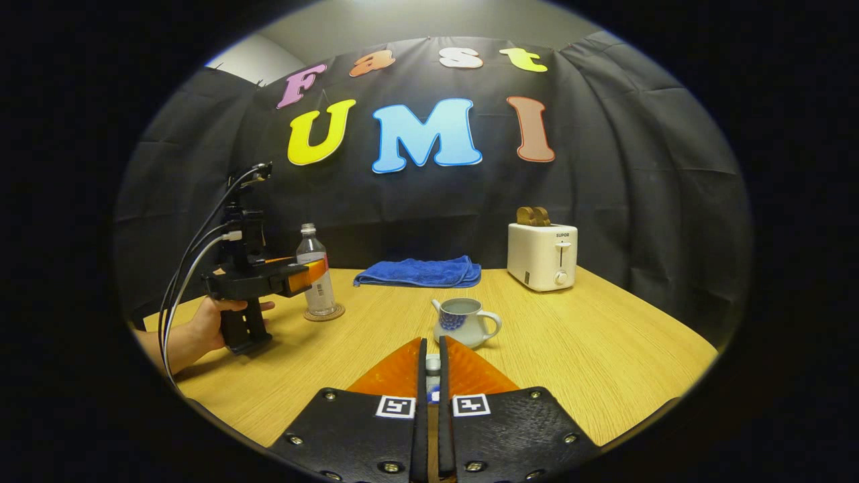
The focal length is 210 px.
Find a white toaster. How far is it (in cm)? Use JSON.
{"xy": [541, 245], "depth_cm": 42.4}
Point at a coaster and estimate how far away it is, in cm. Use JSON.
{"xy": [338, 312], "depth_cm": 38.3}
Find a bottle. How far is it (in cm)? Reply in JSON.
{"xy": [311, 250], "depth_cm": 34.6}
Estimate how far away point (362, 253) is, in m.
0.721
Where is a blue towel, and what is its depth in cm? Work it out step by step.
Position in the image: (454, 272)
Endpoints: (364, 271), (480, 271)
Span in the image = 480 - 364 = 116 px
Actual span ≈ 33.9 cm
Distance from the camera = focal length × actual span / span in the image = 210 × 33.9 / 116 = 61.4 cm
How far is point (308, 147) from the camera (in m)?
0.614
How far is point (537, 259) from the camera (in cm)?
43.5
